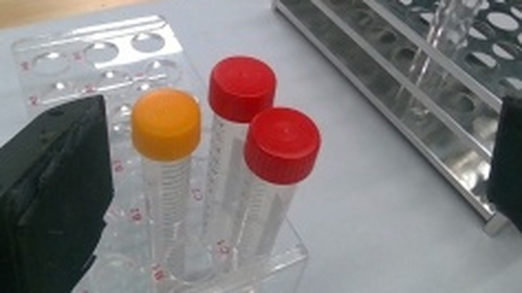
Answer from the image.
Prompt: Using column numbers that increase to the right, is the column of the red cap at <280, 146> the smaller number compared with the orange-capped graduated tube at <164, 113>?
Response: No.

Prompt: If the arm picks up objects in order from the left of the image to the right, which does it grab first, the red cap at <280, 146> or the orange-capped graduated tube?
Response: The orange-capped graduated tube.

